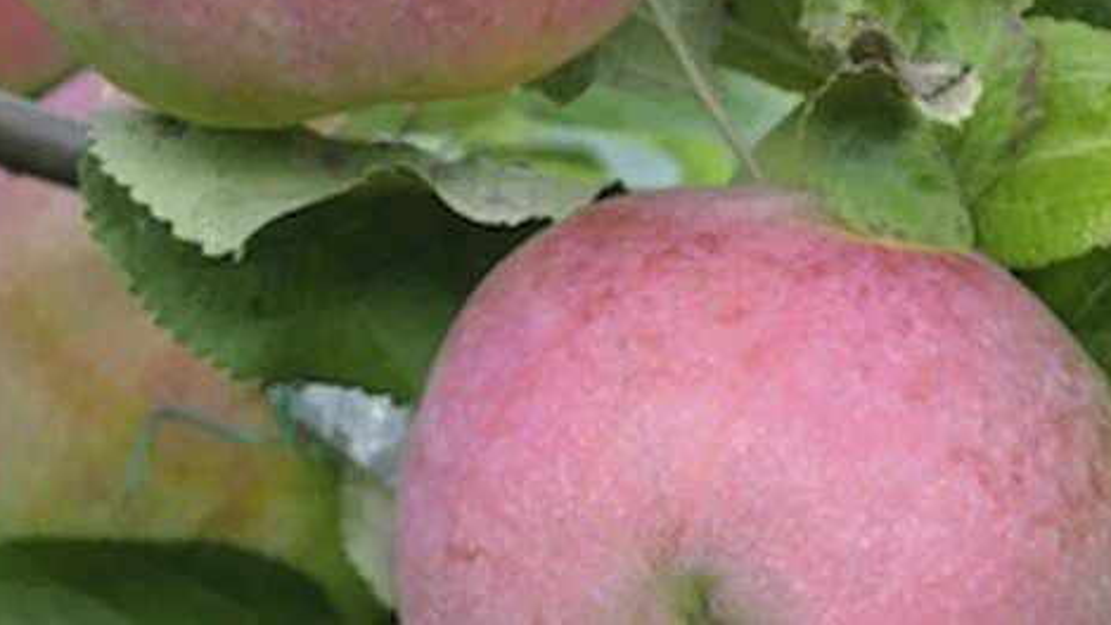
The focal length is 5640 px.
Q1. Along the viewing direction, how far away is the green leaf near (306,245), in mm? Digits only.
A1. 609

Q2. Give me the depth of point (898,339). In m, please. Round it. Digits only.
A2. 0.55

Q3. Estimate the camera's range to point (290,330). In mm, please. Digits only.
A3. 609

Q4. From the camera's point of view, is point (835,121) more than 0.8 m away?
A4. No

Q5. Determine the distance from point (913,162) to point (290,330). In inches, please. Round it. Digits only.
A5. 3

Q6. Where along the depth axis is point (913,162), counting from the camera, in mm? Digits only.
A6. 579

